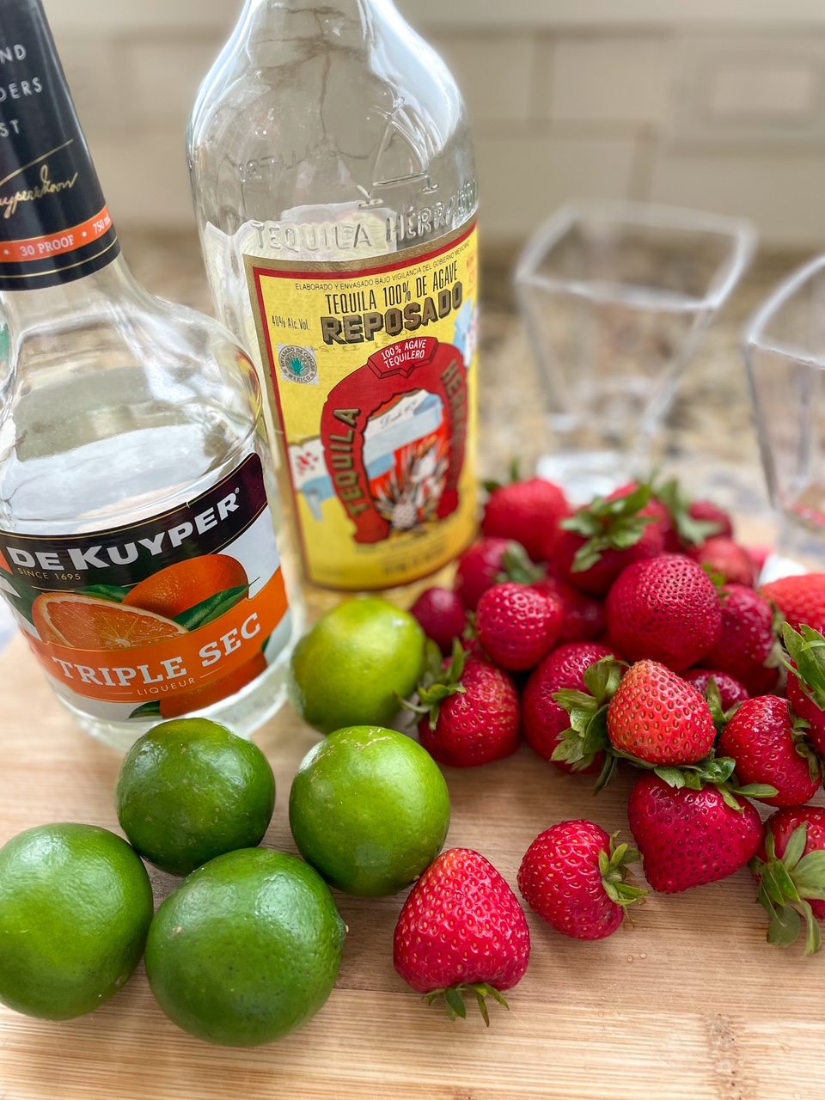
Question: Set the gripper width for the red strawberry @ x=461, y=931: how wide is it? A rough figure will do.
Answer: about 35 millimeters

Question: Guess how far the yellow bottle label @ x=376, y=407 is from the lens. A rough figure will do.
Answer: about 425 millimeters

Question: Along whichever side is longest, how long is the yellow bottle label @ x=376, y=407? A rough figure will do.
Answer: about 103 millimeters

